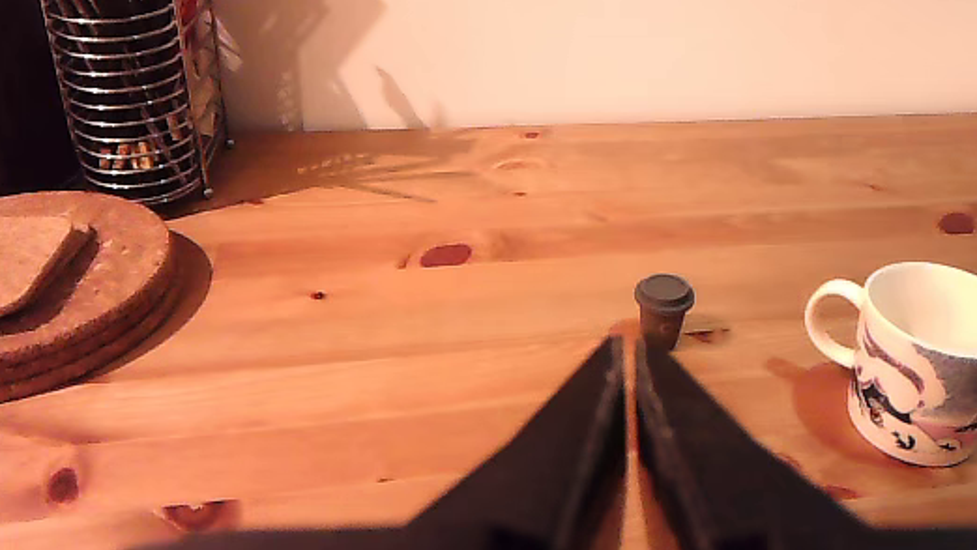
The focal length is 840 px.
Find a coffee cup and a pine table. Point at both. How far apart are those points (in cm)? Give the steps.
Coffee cup: at (919, 361), depth ≈ 42.3 cm
Pine table: at (403, 339), depth ≈ 51.8 cm
Offset across the image ≈ 27.9 cm
Depth offset = 51.8 - 42.3 = 9.5 cm
Straight-line distance = sqrt(offset across the image^2 + depth offset^2) = sqrt(27.9^2 + 9.5^2) = 29.5 cm
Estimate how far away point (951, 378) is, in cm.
42.0
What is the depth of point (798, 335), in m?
0.546
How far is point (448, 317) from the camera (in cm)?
54.1
